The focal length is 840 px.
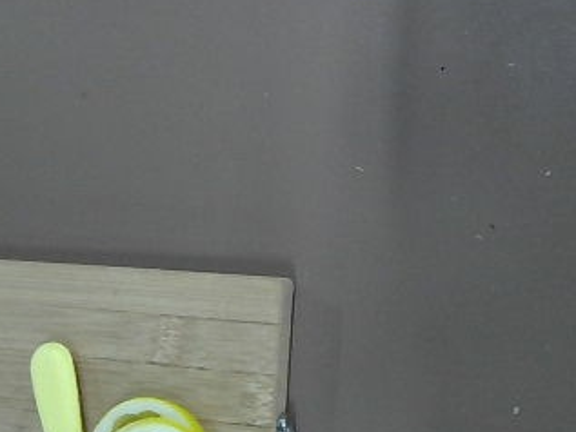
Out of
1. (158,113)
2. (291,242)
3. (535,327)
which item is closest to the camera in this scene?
(535,327)

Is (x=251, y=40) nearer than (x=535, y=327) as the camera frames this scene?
No

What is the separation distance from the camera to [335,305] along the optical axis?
1.278 ft

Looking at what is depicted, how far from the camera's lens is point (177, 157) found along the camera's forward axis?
0.422 m

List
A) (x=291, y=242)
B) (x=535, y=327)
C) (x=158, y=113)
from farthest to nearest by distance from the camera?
1. (x=158, y=113)
2. (x=291, y=242)
3. (x=535, y=327)

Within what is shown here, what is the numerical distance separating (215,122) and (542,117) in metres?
0.158

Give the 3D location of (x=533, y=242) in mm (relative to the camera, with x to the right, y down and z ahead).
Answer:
(108, 12, 362)

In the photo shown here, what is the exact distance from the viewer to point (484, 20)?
1.237 ft

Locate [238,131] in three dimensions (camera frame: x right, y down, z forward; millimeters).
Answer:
(-24, -41, 413)

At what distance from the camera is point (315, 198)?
39.7cm

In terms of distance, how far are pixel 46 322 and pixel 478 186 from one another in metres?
0.216

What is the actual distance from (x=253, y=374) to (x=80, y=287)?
97 millimetres

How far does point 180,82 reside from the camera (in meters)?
0.425

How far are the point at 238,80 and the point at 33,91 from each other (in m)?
0.114

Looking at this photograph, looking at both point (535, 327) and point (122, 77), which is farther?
point (122, 77)

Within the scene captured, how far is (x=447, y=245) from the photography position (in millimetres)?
375

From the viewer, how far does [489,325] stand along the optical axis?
0.366 meters

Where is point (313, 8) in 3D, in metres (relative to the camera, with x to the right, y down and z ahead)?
(0.012, -0.101, 0.405)

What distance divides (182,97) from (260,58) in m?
0.044

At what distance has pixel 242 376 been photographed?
384 millimetres

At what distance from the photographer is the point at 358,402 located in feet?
1.254

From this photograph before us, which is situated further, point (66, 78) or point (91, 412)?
point (66, 78)

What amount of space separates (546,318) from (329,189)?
115 millimetres
